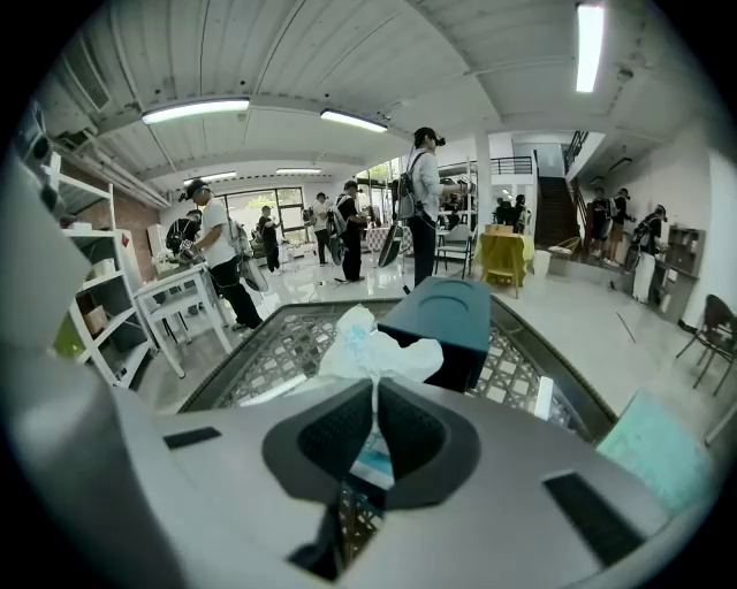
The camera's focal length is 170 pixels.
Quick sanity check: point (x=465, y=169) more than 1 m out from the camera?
Yes
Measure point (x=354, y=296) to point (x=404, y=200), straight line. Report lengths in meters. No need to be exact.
About 1.35 m.
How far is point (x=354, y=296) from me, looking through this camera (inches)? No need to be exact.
90 in, roughly.
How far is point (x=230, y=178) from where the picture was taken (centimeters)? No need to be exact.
389 cm.
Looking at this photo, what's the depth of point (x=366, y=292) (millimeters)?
The camera is 2356 mm from point (x=366, y=292).
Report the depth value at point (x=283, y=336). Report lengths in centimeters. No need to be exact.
36 cm.
